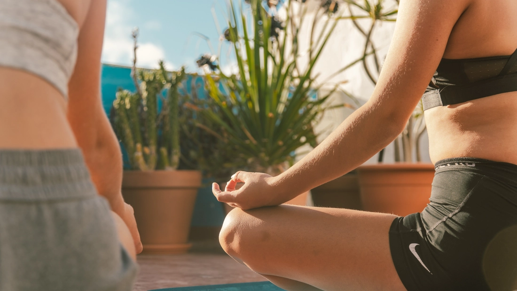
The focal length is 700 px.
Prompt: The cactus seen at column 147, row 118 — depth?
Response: 3.18m.

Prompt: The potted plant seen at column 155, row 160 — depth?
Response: 3.16m.

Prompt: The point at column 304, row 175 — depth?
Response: 1.84m.

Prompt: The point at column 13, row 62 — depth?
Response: 1.46m.

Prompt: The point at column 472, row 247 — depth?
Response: 1.78m.

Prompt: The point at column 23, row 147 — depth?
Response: 1.45m.

